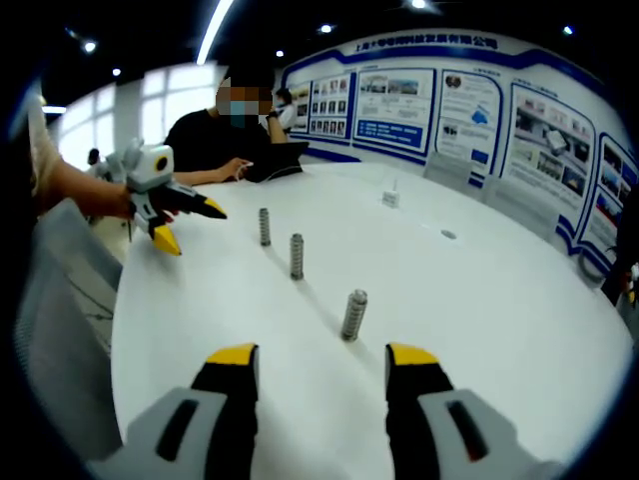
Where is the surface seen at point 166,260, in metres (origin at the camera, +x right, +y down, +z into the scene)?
(-0.238, 0.020, 0.255)

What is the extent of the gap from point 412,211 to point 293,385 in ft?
1.564

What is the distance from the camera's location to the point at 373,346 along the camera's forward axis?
0.178 m

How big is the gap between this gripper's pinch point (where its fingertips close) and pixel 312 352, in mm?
56

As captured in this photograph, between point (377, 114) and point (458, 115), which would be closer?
point (458, 115)

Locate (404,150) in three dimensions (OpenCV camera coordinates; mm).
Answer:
(940, -1106, 2101)

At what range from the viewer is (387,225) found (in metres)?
0.405

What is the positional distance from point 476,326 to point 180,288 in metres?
0.368

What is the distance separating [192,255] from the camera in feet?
0.897

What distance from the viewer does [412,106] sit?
1781 mm

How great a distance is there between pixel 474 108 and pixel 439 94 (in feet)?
1.344

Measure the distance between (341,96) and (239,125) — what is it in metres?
2.647

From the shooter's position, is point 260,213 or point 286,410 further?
point 260,213

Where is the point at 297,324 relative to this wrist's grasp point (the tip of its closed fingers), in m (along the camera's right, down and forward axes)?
(-0.029, 0.014, 0.070)

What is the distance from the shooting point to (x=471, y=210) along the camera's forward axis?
60.1cm

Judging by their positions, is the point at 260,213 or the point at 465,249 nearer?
the point at 260,213

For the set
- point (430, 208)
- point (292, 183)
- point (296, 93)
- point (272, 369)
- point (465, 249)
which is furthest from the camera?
point (296, 93)

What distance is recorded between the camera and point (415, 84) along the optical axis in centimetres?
161.9

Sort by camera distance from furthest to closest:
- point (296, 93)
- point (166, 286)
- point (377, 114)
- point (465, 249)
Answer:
point (296, 93) > point (377, 114) > point (465, 249) > point (166, 286)

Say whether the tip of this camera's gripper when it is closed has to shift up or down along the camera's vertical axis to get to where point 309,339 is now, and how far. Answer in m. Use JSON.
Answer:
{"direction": "down", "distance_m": 0.024}

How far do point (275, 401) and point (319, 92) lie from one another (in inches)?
152.06

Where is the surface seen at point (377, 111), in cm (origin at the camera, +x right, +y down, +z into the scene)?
(68.8, -169.3, 217.1)

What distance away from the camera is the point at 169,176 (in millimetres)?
242

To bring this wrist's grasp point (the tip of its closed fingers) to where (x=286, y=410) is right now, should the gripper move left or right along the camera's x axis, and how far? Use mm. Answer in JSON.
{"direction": "left", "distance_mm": 32}

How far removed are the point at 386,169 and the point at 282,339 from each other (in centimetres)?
103.1

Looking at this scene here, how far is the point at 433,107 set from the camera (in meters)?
1.596

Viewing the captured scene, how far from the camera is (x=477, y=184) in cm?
153.5
